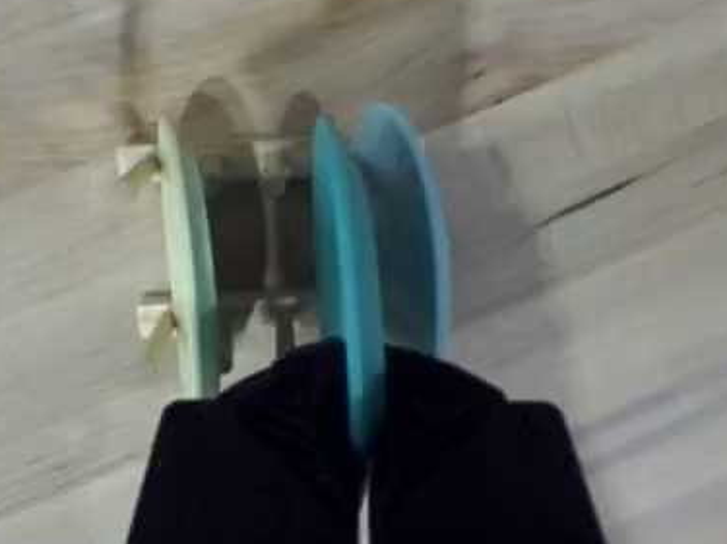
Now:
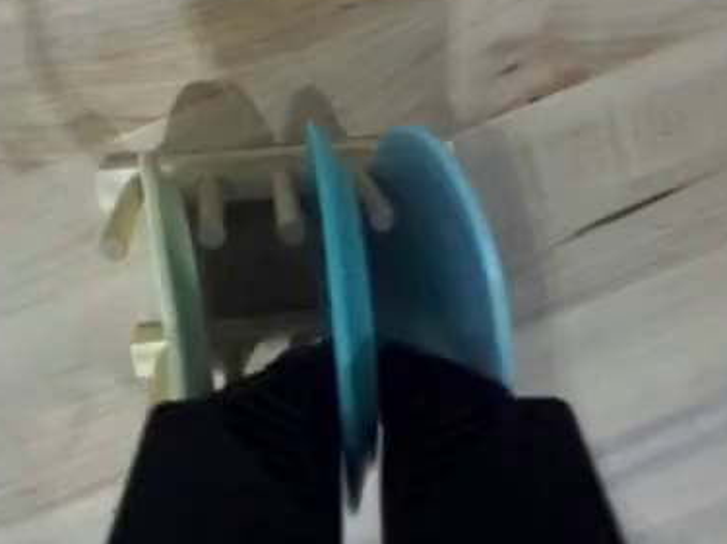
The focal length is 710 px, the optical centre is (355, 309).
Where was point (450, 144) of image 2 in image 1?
[423, 141]
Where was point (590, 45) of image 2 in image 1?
[545, 54]
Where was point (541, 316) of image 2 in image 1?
[521, 299]
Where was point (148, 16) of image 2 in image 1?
[169, 38]
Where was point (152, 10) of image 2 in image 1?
[172, 33]
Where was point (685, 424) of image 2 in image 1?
[666, 406]
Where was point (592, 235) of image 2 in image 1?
[561, 222]
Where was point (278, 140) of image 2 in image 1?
[279, 140]
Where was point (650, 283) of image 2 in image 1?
[619, 267]
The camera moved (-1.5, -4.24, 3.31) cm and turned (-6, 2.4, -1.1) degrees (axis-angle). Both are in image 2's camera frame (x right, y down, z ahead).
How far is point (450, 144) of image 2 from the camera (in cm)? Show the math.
In image 1: (423, 141)
Lens distortion: small
With the camera's turn undone = (423, 141) rotated by (6, -2.4, 1.1) degrees = (399, 62)
Parallax in y = 62 − 144 = -82 px
Pixels from centre = 62 − 309 = -247 px
Depth = (focal length × move down − pixels from centre × move ahead) ÷ parallax = (710 × (-4.24) − (-247) × 3.31) ÷ (-82) = (-3010.4 − (-817.57)) ÷ (-82) = -2192.83 ÷ (-82) = 26.7 cm
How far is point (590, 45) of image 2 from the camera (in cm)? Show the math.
In image 1: (545, 54)
Lens distortion: small
With the camera's turn undone = (545, 54) rotated by (6, -2.4, 1.1) degrees = (527, -27)
Parallax in y = -27 − 45 = -72 px
Pixels from centre = -27 − 309 = -336 px
Depth = (focal length × move down − pixels from centre × move ahead) ÷ parallax = (710 × (-4.24) − (-336) × 3.31) ÷ (-72) = (-3010.4 − (-1112.16)) ÷ (-72) = -1898.24 ÷ (-72) = 26.4 cm
